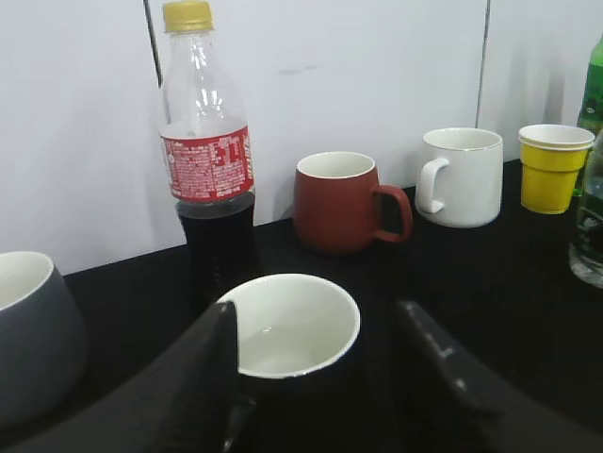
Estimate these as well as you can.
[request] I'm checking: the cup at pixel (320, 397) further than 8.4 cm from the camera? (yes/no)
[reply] yes
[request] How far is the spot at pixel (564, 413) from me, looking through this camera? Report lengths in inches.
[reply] 10.6
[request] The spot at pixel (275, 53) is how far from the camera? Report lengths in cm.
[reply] 46.8
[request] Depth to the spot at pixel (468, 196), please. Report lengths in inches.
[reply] 19.0
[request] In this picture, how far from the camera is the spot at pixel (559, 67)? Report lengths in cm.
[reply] 67.4
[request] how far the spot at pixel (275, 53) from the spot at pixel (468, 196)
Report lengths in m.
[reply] 0.247
